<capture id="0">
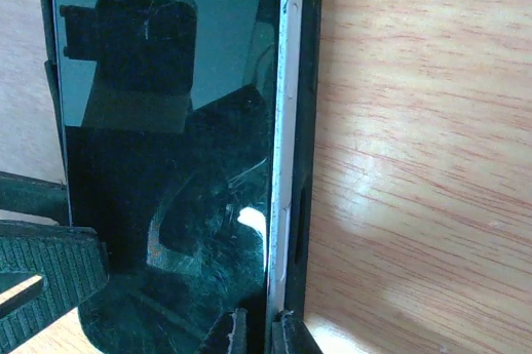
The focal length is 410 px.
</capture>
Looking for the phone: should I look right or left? left
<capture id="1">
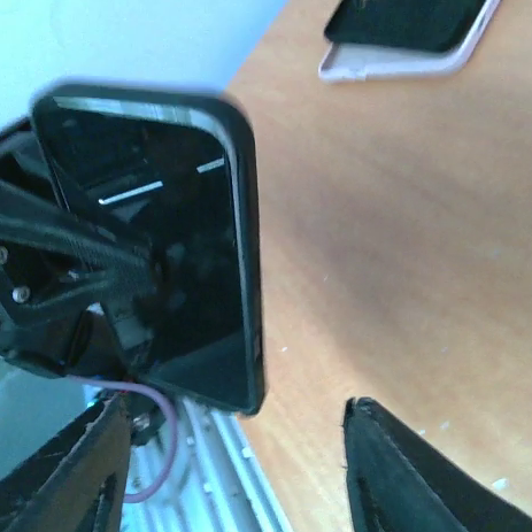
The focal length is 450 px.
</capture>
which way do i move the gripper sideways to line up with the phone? right
